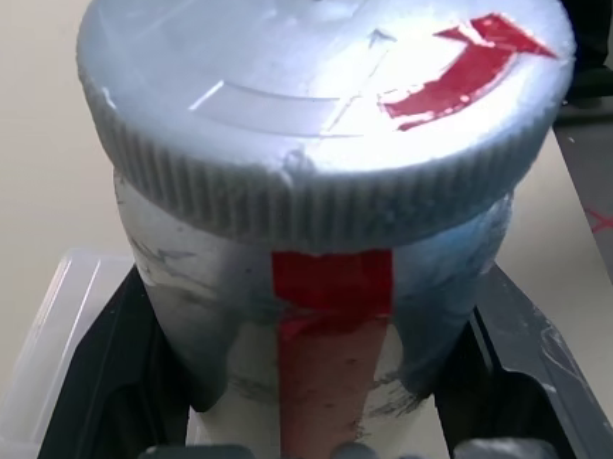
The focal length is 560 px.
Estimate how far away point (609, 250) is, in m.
1.056
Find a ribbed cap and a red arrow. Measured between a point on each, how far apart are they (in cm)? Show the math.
Ribbed cap: at (313, 80), depth ≈ 5.9 cm
Red arrow: at (493, 38), depth ≈ 6.1 cm
Gap across the image ≈ 2.1 cm
Depth gap = 6.1 − 5.9 = 0.2 cm
Straight-line distance = √(gap across the image² + depth gap²) = √(2.1² + 0.2²) = 2.1 cm
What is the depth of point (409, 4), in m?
0.066
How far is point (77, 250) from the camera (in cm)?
29.6
